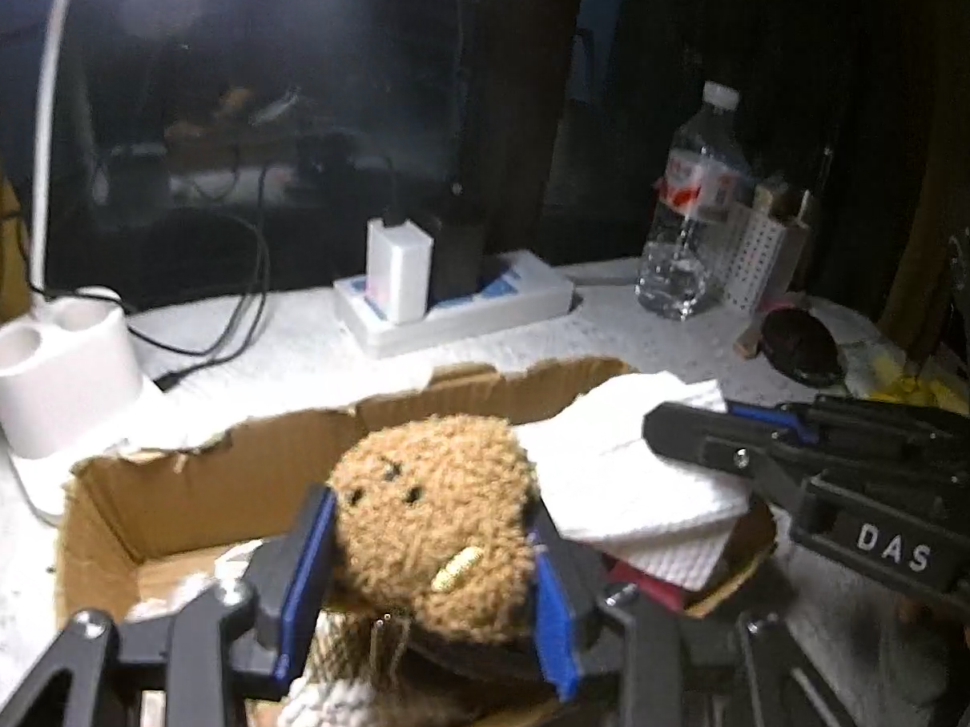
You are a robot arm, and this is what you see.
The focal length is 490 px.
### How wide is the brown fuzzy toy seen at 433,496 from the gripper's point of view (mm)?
It's about 42 millimetres across.

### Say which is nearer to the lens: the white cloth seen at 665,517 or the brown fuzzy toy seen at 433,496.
The brown fuzzy toy.

